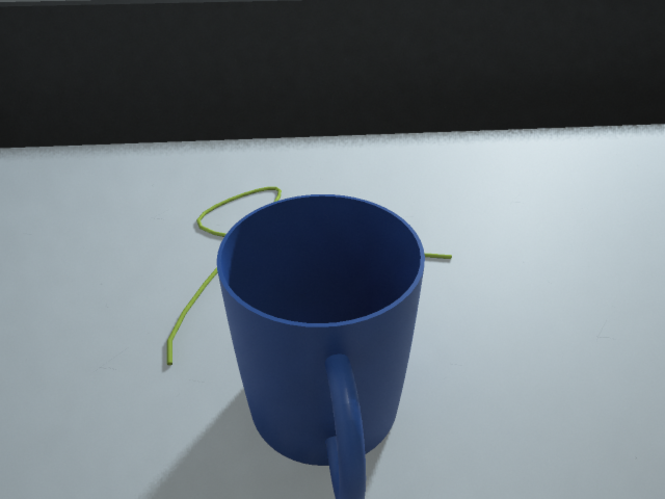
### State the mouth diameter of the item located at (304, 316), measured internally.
8.6cm.

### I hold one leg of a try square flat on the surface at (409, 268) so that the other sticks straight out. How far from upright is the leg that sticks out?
90°.

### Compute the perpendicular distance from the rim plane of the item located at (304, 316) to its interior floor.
10.2cm.

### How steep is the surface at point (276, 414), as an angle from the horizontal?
88°.

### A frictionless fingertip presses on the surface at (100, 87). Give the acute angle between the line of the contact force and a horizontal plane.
0°.

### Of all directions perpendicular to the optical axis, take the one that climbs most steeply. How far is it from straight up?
39°.

